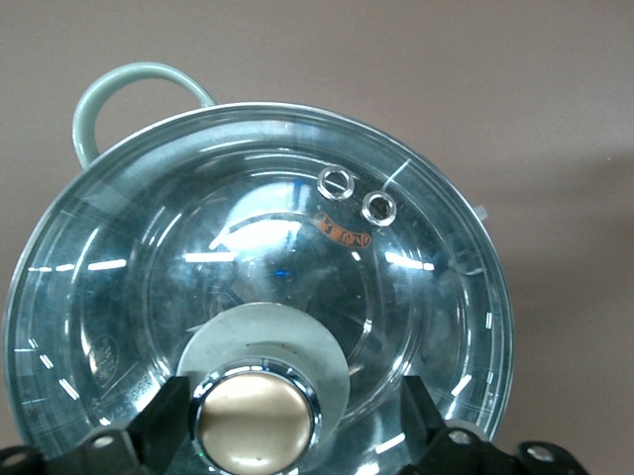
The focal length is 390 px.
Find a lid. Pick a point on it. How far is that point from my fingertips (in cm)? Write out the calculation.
Where the fingertips would meet: pixel (296, 386), depth ≈ 16.4 cm
Lid: pixel (225, 208), depth ≈ 19.9 cm
Ahead = object depth − fingertip depth = 19.9 − 16.4 = 3.5 cm
Right of the fingertips ≈ -3.9 cm
Down from the fingertips ≈ -8.0 cm
Straight-line distance = √(ahead² + right² + down²) = √(3.5² + (-3.9)² + (-8.0)²) = 9.6 cm
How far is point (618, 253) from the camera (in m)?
0.33
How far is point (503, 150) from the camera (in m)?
0.32
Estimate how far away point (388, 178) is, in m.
0.19
